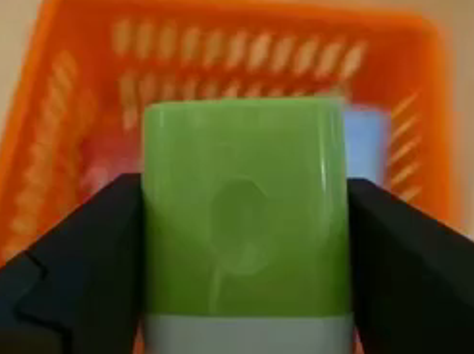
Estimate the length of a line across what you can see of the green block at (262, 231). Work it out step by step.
Actual size ~ 2.9 cm
Endpoints: (146, 234), (345, 229)
Apparent size = sqrt((345 - 146)**2 + (234 - 229)**2) = 199 px
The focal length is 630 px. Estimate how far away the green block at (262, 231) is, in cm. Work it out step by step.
Distance from the camera = focal length * actual size / apparent size = 630 * 2.9 / 199 = 9.2 cm
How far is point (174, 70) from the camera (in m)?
0.203
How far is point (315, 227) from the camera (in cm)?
8.8
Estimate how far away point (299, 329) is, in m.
0.086
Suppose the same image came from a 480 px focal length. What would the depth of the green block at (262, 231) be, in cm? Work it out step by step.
Distance from the camera = focal length * actual size / apparent size = 480 * 2.9 / 199 = 7.0 cm
